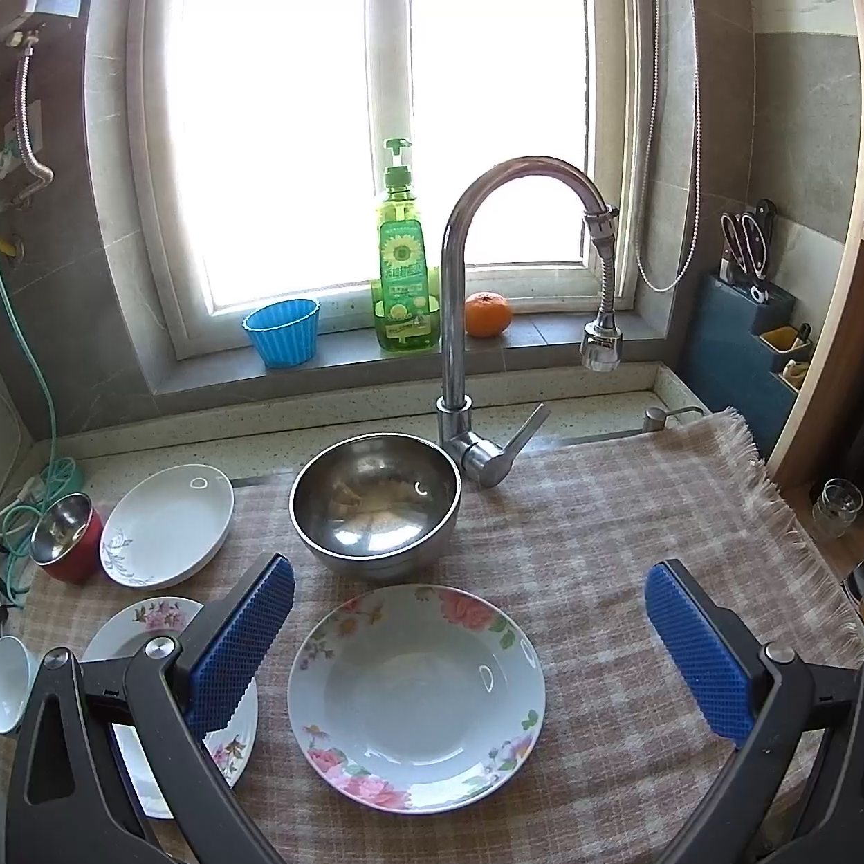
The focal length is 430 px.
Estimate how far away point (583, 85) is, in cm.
50.0
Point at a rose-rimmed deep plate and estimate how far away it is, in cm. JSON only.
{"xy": [416, 691], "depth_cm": 27.9}
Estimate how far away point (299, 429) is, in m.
0.587
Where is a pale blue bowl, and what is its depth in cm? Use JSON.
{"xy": [282, 329], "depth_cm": 50.8}
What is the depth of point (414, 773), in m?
0.219
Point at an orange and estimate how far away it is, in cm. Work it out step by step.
Position in the image: (485, 310)
Opposite edges: (488, 292), (488, 337)
Span in the image = 337 - 292 = 45 px
Real span: about 6.5 cm
Distance = focal length * real span / span in the image = 430 * 6.5 / 45 = 62.1 cm
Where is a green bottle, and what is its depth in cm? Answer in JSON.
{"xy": [405, 310], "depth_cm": 53.7}
